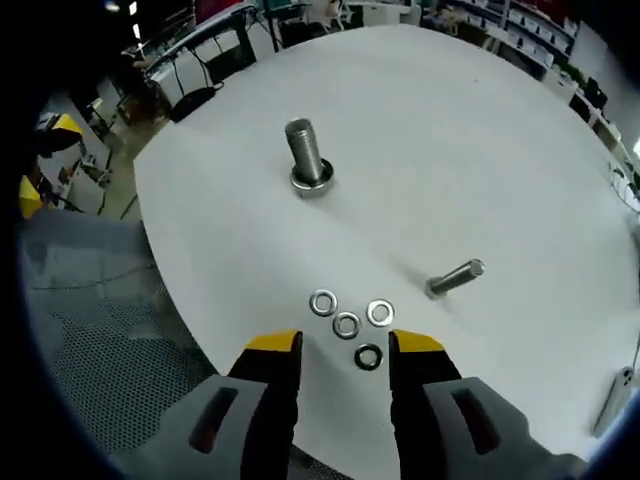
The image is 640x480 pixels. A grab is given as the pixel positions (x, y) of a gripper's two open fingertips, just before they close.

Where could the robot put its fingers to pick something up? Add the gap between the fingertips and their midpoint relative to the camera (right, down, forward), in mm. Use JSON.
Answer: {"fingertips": [[278, 165], [336, 149]], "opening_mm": 45, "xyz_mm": [-22, -62, 149]}

